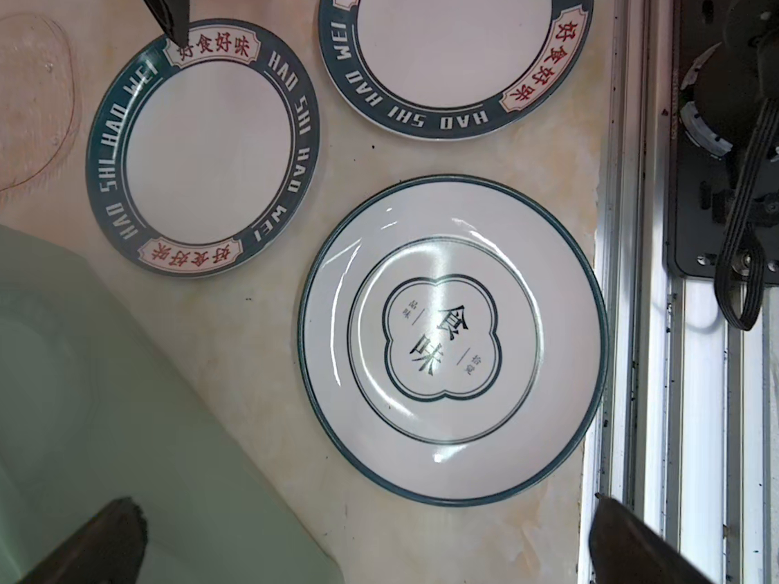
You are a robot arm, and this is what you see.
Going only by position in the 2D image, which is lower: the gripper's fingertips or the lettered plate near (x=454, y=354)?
the gripper's fingertips
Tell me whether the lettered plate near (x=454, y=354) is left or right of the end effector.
right
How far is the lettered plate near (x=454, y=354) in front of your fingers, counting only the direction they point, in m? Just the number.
0.167
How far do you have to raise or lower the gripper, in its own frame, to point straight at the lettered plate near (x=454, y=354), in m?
0.092 down
